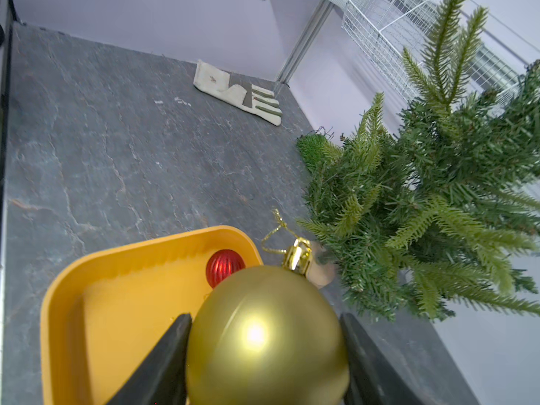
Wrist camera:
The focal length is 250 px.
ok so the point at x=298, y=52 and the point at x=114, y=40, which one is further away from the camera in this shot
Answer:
The point at x=298, y=52.
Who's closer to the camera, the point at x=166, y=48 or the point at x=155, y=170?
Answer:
The point at x=155, y=170.
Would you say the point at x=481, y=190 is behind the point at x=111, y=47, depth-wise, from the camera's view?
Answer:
No.
